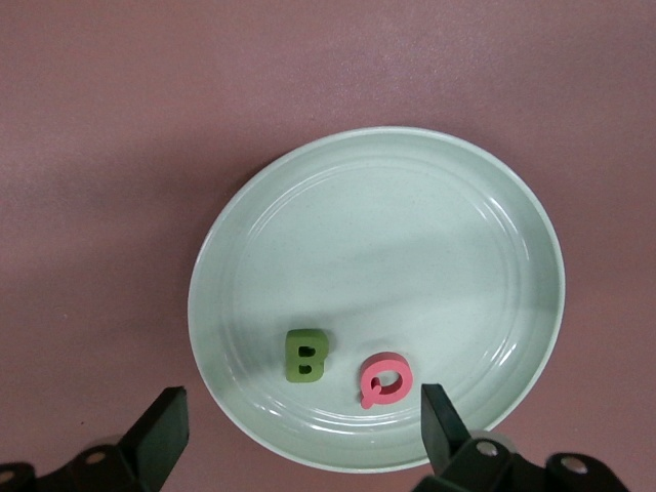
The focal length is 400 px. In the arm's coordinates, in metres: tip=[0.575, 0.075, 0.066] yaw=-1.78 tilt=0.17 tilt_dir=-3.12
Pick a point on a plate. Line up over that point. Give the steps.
Plate: pixel (395, 240)
Going straight down, the gripper lands at: (305, 318)
Offset right in the picture ~ 0.051 m
Offset up in the picture ~ 0.045 m
Picture right, in the arm's axes = (cos(yaw), sin(yaw)) = (cos(-1.78), sin(-1.78)) = (-0.208, -0.978)
Picture up, in the arm's axes = (-sin(yaw), cos(yaw)) = (0.978, -0.208)
Move = offset right * picture right + offset up * picture up = 0.051 * (-0.208, -0.978) + 0.045 * (0.978, -0.208) = (0.033, -0.059) m
Target = tip + move = (0.575, 0.075) + (0.033, -0.059) = (0.608, 0.016) m
Length of the move = sqrt(0.033**2 + (-0.059)**2) = 0.068 m
Lined up before moving (within 0.02 m)? 0.068 >= 0.02, so no
